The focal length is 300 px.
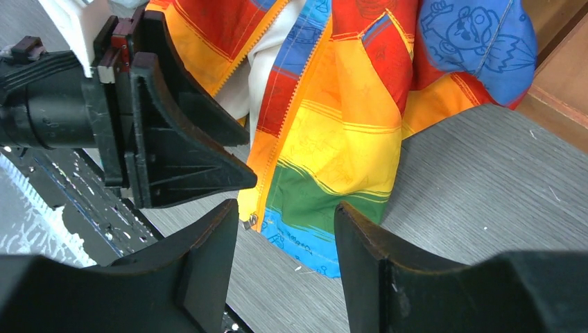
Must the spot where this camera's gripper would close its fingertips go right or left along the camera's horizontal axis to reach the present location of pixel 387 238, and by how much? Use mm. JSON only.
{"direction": "right", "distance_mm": 33}

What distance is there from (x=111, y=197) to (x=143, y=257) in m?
0.383

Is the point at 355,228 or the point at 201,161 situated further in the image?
the point at 201,161

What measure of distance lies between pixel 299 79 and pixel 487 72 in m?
0.134

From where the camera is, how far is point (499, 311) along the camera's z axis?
3.8 centimetres

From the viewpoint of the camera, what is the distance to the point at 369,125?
0.664ft

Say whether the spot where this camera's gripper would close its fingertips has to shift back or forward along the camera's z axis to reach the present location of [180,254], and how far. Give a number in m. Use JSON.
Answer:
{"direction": "back", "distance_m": 0.069}

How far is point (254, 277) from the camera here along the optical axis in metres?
0.328

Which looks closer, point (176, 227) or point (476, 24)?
point (476, 24)

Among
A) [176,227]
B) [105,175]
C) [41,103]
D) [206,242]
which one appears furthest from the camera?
[176,227]

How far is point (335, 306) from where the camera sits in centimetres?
29.6

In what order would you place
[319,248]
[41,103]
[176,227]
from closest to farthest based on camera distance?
[41,103] < [319,248] < [176,227]

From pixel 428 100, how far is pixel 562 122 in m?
0.086

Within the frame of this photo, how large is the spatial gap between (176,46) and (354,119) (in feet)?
0.575

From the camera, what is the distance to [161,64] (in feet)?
0.692

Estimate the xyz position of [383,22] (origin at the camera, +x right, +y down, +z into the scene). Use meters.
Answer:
(0.056, -0.089, 0.180)

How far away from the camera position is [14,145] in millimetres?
177

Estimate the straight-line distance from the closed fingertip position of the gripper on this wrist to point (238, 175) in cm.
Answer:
8.1

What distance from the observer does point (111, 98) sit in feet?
0.519

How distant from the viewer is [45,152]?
1.463 feet

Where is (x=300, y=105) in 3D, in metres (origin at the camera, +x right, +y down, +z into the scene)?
(0.009, -0.055, 0.255)

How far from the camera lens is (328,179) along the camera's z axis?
23.7 cm

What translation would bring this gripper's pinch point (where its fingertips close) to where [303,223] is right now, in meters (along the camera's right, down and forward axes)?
(0.015, 0.029, 0.117)

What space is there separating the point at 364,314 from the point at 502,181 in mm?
212

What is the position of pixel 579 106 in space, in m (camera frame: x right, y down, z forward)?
(0.205, -0.045, 0.211)

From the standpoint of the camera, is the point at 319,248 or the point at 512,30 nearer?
the point at 512,30
